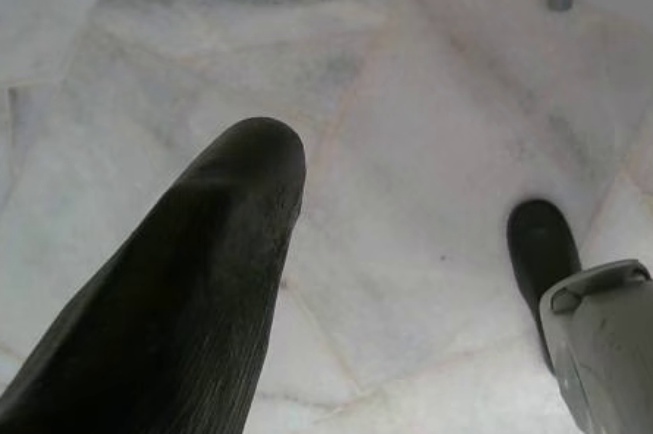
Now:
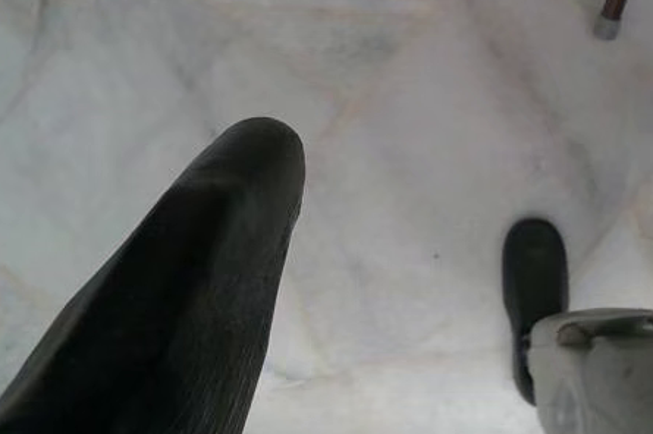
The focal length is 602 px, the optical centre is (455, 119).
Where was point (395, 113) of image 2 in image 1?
[373, 127]
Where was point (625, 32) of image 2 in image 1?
[579, 0]
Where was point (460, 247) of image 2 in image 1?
[464, 243]
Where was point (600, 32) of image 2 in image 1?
[555, 5]
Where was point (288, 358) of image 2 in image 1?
[322, 388]
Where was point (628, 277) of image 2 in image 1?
[636, 237]
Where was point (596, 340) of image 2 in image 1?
[583, 301]
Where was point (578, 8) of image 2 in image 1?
out of view
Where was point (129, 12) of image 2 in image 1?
[97, 86]
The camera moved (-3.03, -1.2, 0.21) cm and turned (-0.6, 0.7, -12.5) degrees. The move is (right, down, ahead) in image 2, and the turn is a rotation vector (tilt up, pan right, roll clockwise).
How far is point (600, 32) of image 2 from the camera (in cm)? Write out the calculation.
Same point in image 1: (555, 5)
Lens distortion: small
Without the rotation = (555, 5) rotated by (0.6, -0.7, 12.5) degrees = (571, 22)
Parallax in x = 571 − 600 = -29 px
Pixels from centre = 571 − 455 = 116 px
Depth = (focal length × move right − pixels from centre × move ahead) / parallax = (602 × (-3.03) − 116 × 0.21) / (-29) = (-1824.06 − 24.36) / (-29) = -1848.42 / (-29) = 63.7 cm
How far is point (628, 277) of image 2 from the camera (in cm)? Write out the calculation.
Same point in image 1: (636, 237)
Lens distortion: small
Without the rotation = (636, 237) rotated by (0.6, -0.7, 12.5) degrees = (599, 265)
Parallax in x = 599 − 628 = -29 px
Pixels from centre = 599 − 455 = 144 px
Depth = (focal length × move right − pixels from centre × move ahead) / parallax = (602 × (-3.03) − 144 × 0.21) / (-29) = (-1824.06 − 30.24) / (-29) = -1854.3 / (-29) = 63.9 cm
